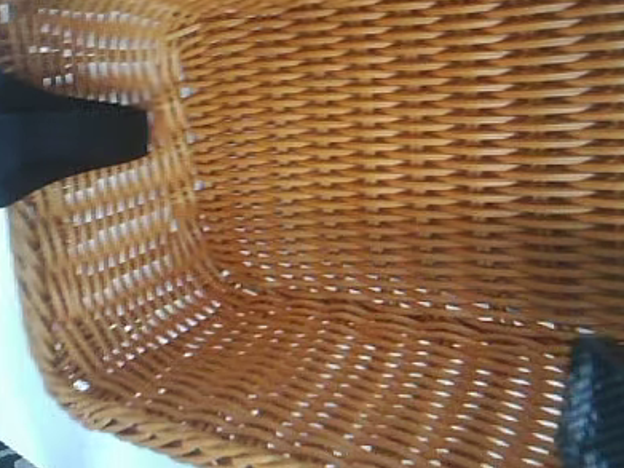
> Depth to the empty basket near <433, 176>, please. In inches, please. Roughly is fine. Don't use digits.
twelve inches
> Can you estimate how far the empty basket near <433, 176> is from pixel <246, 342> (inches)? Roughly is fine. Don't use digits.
four inches
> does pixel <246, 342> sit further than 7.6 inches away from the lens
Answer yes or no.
yes
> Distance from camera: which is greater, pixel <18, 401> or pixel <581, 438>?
pixel <18, 401>
